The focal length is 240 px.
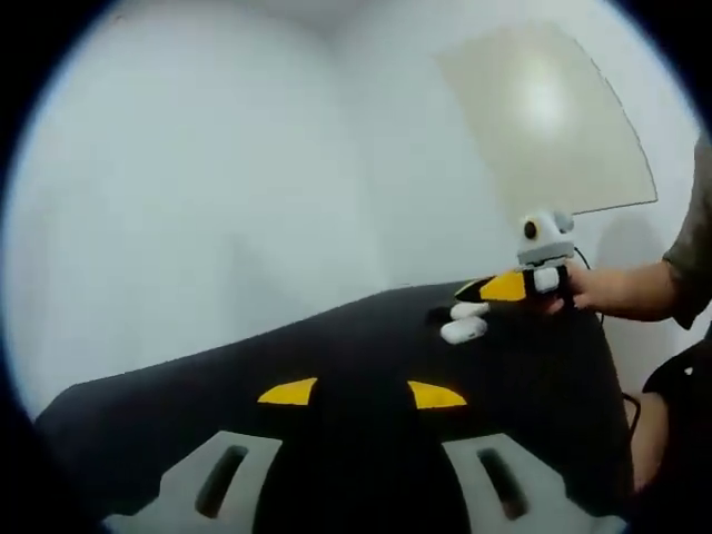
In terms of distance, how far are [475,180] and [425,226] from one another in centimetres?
25.0

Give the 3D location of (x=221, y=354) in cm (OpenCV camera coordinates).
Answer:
(-30.7, 17.1, 41.9)

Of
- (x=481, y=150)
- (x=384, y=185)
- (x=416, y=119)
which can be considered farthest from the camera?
(x=384, y=185)

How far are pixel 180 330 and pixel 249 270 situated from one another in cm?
25.7

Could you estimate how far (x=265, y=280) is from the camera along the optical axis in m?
0.63

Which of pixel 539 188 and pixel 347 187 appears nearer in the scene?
pixel 539 188

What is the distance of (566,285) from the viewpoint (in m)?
0.19

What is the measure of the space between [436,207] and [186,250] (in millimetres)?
790

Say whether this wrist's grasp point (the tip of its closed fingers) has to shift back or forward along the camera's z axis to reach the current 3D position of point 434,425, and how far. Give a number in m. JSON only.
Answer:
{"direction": "back", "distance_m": 0.056}

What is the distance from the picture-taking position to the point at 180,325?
438 millimetres

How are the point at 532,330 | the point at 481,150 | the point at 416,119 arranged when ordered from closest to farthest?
the point at 532,330 < the point at 481,150 < the point at 416,119

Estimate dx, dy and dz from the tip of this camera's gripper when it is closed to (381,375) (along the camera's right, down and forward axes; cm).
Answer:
(2.0, 5.6, 10.9)

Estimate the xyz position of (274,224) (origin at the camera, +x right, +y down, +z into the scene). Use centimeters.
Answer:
(-27.2, -15.3, 66.4)

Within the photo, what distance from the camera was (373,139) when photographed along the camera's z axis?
34.94 inches

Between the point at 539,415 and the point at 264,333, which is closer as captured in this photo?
the point at 539,415

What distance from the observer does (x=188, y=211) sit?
47.3 cm

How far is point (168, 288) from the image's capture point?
1.396 ft

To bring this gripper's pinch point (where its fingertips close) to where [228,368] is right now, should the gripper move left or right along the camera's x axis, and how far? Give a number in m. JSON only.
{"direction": "left", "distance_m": 0.224}

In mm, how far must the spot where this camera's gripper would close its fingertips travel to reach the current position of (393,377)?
116

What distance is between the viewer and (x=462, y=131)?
2.112 feet

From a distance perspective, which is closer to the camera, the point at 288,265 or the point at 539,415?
the point at 539,415

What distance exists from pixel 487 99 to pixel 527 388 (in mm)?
838

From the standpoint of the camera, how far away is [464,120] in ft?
2.05

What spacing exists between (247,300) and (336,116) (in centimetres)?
87.3

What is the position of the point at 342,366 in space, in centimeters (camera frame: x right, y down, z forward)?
(-2.8, 11.5, 28.1)

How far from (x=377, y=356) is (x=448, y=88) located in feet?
2.95

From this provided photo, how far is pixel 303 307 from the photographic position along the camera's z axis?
2.335 ft
